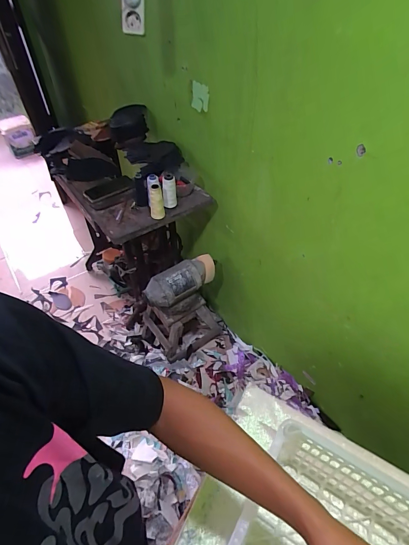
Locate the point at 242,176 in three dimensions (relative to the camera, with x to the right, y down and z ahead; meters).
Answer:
(0.122, -0.313, 1.036)

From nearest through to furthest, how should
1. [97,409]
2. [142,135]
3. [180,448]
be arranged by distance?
[97,409], [180,448], [142,135]

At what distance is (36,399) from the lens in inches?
9.73

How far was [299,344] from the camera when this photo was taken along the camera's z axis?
1.254 meters

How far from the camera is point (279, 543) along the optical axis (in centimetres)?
48.8

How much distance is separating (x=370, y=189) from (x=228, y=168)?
53.6cm

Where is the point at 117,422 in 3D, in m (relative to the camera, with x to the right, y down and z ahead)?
(-0.094, 0.161, 0.342)

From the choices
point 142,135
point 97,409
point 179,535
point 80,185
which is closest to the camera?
point 97,409

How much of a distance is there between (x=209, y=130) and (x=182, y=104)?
0.148 meters

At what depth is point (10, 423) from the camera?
0.225m

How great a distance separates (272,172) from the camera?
2.905 feet

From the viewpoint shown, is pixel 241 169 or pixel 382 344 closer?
pixel 382 344

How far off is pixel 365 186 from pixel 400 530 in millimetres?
609

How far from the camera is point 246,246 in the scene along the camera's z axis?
120.7cm

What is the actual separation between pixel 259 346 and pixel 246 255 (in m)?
0.450

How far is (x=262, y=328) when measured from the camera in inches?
55.12

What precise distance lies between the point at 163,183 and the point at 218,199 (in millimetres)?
249

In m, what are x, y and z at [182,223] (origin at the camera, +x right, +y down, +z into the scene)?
(-0.102, -0.222, 1.446)

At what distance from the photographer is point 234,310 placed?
1.524 meters

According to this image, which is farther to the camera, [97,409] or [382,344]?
[382,344]

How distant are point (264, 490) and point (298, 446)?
178 millimetres

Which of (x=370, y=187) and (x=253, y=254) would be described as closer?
(x=370, y=187)

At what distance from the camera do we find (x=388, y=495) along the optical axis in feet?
1.466
